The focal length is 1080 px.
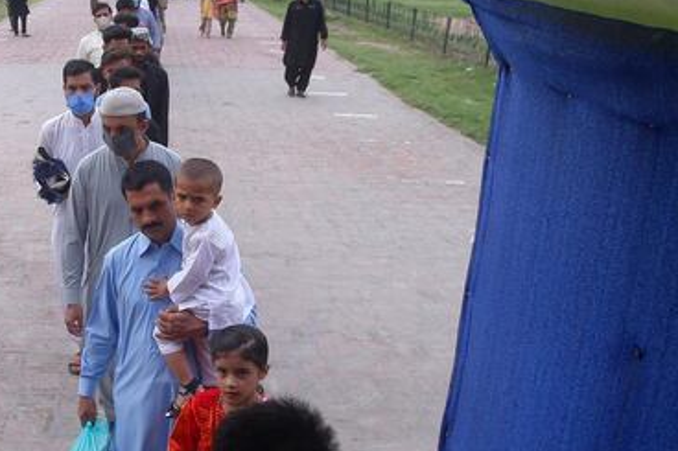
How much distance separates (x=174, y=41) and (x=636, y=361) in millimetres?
27710

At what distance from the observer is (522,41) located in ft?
9.94

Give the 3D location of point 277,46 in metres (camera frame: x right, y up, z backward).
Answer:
(-1.66, 4.69, -28.74)

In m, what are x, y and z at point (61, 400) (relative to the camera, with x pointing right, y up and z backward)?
(-1.74, -1.10, -6.61)

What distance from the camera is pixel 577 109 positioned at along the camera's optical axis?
9.02 ft

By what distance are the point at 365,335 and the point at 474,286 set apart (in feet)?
15.1

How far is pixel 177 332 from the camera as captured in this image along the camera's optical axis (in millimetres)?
3880

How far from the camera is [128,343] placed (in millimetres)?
4089

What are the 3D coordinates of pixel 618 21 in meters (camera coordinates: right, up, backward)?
(0.59, 0.43, -2.39)

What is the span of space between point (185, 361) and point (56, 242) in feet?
5.36

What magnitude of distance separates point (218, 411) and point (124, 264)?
2.90ft

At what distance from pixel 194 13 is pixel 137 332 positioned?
3728 cm

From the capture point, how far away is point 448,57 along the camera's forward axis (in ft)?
88.1

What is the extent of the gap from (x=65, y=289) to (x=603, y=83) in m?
3.31

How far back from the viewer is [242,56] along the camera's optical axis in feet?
85.9

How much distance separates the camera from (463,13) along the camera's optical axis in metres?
39.9

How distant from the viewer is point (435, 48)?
93.6 ft

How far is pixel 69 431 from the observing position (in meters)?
6.18
